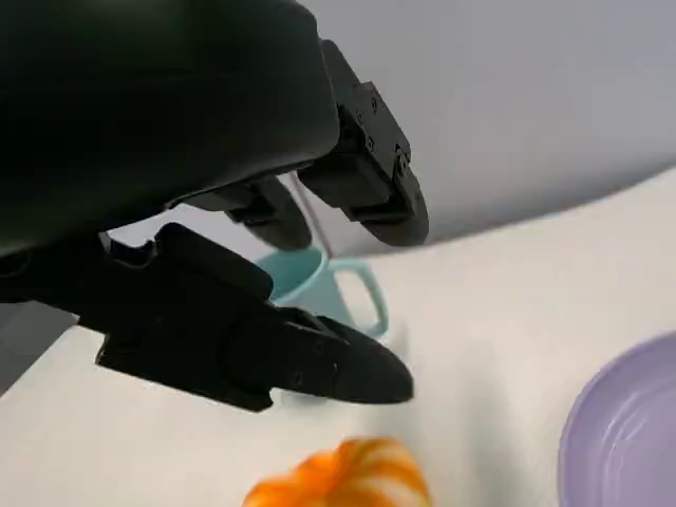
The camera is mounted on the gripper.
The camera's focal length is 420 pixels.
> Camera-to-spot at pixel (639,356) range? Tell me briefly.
Roughly 22.6cm from the viewpoint.
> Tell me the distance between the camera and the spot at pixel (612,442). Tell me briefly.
20.8cm.
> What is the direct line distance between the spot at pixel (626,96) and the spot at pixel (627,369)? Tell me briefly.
About 27.1cm.
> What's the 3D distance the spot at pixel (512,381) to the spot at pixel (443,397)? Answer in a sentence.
I'd say 4.6cm.
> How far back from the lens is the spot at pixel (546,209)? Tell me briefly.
Roughly 42.5cm from the viewpoint.
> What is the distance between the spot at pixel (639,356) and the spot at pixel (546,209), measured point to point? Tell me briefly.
~22.9cm
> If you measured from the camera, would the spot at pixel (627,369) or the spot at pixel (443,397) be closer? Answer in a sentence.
The nearer one is the spot at pixel (627,369).
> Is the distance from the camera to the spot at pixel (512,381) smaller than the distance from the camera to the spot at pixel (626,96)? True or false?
True.
